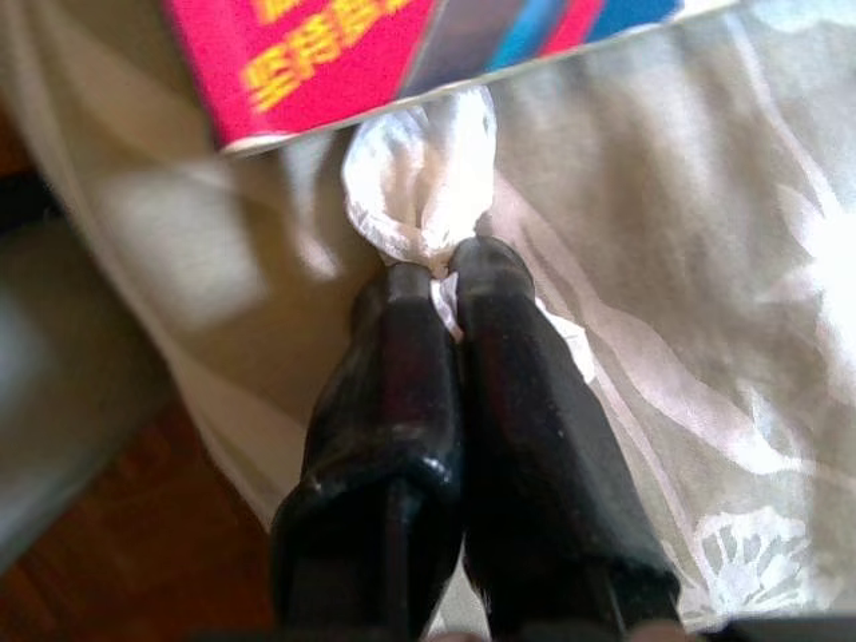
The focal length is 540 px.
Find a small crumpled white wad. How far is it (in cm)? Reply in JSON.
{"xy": [417, 175], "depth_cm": 9.2}
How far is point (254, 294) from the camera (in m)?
0.089
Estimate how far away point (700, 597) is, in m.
0.121
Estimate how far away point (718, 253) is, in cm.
10.1
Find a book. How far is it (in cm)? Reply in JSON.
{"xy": [389, 55], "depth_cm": 6.5}
